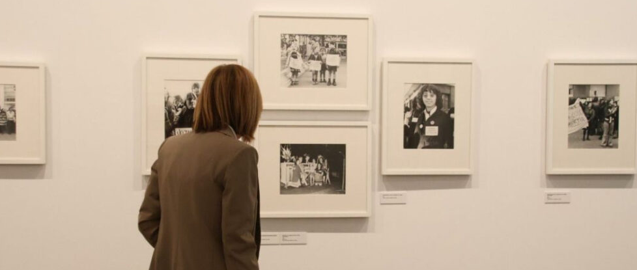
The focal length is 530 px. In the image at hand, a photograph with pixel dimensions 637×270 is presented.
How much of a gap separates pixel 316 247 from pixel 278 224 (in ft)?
1.02

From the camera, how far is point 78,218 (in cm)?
354

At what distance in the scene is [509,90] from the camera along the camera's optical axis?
12.3ft

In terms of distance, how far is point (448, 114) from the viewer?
3.66m

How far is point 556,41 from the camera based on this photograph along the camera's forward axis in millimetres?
3771

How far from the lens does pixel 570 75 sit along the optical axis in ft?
12.2

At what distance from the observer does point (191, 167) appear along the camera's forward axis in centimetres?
222

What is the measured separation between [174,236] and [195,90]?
142 centimetres

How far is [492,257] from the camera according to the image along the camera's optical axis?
3.78 m

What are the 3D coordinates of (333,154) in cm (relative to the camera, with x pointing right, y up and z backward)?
(10, -13, -360)

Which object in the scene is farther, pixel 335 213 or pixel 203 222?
pixel 335 213

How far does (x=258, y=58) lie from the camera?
352 centimetres

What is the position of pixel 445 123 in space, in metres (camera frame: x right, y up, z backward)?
(0.87, 0.08, -3.66)

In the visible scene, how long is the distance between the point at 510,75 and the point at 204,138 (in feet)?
7.91

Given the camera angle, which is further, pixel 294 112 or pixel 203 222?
pixel 294 112

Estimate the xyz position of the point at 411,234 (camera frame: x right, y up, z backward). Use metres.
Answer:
(0.65, -0.70, -3.71)

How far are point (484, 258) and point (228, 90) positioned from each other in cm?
242

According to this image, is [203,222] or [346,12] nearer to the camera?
[203,222]

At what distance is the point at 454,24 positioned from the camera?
3695 mm

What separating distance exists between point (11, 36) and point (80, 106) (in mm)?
636

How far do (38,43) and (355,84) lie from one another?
2108 millimetres
